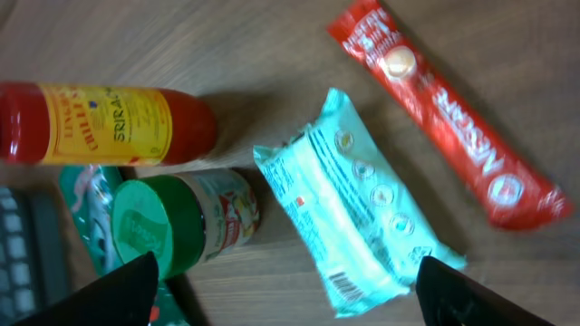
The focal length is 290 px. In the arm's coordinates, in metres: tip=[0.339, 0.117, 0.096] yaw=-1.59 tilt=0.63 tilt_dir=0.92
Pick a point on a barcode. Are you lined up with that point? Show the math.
Barcode: pixel (347, 289)
Going straight down, the gripper lands at: (356, 219)
Offset right in the picture ~ -0.006 m
Offset up in the picture ~ -0.043 m
Picture right, in the arm's axes = (cos(yaw), sin(yaw)) = (cos(-1.59), sin(-1.59)) = (-0.019, -1.000)
Picture up, in the arm's axes = (-sin(yaw), cos(yaw)) = (1.000, -0.019)
Move = offset right * picture right + offset up * picture up = -0.006 * (-0.019, -1.000) + (-0.043) * (1.000, -0.019) = (-0.043, 0.007) m
Goal = tip + move = (0.339, 0.117) + (-0.043, 0.007) = (0.296, 0.124) m
Length of the move = sqrt((-0.043)**2 + 0.007**2) = 0.044 m
Lined up (within 0.02 m)? 0.044 >= 0.02, so no
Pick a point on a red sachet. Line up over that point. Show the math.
Red sachet: pixel (522, 199)
Going straight down, the gripper lands at: (356, 219)
Offset right in the picture ~ 0.074 m
Offset up in the picture ~ 0.014 m
Picture right, in the arm's axes = (cos(yaw), sin(yaw)) = (cos(-1.59), sin(-1.59)) = (-0.019, -1.000)
Picture up, in the arm's axes = (-sin(yaw), cos(yaw)) = (1.000, -0.019)
Move = offset right * picture right + offset up * picture up = 0.074 * (-0.019, -1.000) + 0.014 * (1.000, -0.019) = (0.013, -0.074) m
Goal = tip + move = (0.339, 0.117) + (0.013, -0.074) = (0.352, 0.043) m
Length of the move = sqrt(0.013**2 + (-0.074)**2) = 0.075 m
Lined up before the move (within 0.02 m)? 0.075 >= 0.02, so no
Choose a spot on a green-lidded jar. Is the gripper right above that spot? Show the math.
Green-lidded jar: pixel (186, 215)
Going straight down, the gripper lands at: (356, 219)
Offset right in the picture ~ -0.089 m
Offset up in the picture ~ -0.003 m
Picture right, in the arm's axes = (cos(yaw), sin(yaw)) = (cos(-1.59), sin(-1.59)) = (-0.019, -1.000)
Picture up, in the arm's axes = (-sin(yaw), cos(yaw)) = (1.000, -0.019)
Move = offset right * picture right + offset up * picture up = -0.089 * (-0.019, -1.000) + (-0.003) * (1.000, -0.019) = (-0.001, 0.089) m
Goal = tip + move = (0.339, 0.117) + (-0.001, 0.089) = (0.338, 0.206) m
Length of the move = sqrt((-0.001)**2 + 0.089**2) = 0.089 m
Lined up (within 0.02 m)? 0.089 >= 0.02, so no
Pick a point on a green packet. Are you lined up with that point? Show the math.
Green packet: pixel (341, 193)
Going straight down, the gripper lands at: (356, 219)
Offset right in the picture ~ -0.008 m
Offset up in the picture ~ 0.013 m
Picture right, in the arm's axes = (cos(yaw), sin(yaw)) = (cos(-1.59), sin(-1.59)) = (-0.019, -1.000)
Picture up, in the arm's axes = (-sin(yaw), cos(yaw)) = (1.000, -0.019)
Move = offset right * picture right + offset up * picture up = -0.008 * (-0.019, -1.000) + 0.013 * (1.000, -0.019) = (0.013, 0.008) m
Goal = tip + move = (0.339, 0.117) + (0.013, 0.008) = (0.352, 0.125) m
Length of the move = sqrt(0.013**2 + 0.008**2) = 0.015 m
Lined up (within 0.02 m)? 0.015 < 0.02, so yes
